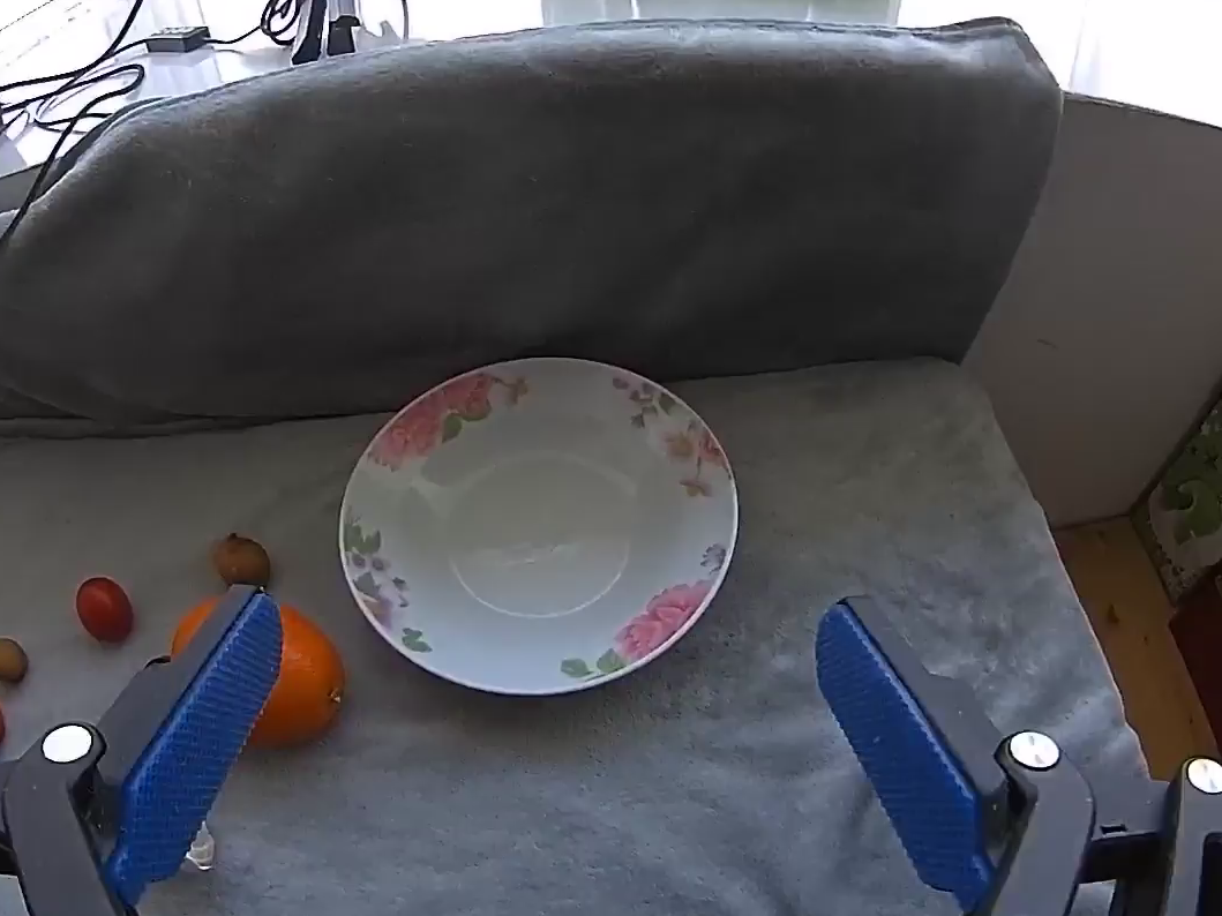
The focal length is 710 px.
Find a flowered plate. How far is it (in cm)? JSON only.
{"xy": [540, 414], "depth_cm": 37.2}
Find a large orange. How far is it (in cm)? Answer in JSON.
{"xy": [309, 682], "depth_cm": 25.3}
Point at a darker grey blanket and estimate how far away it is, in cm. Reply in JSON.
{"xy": [448, 218], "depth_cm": 31.9}
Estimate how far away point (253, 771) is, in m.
0.264
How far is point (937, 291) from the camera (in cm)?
34.7
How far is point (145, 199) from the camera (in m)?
0.285
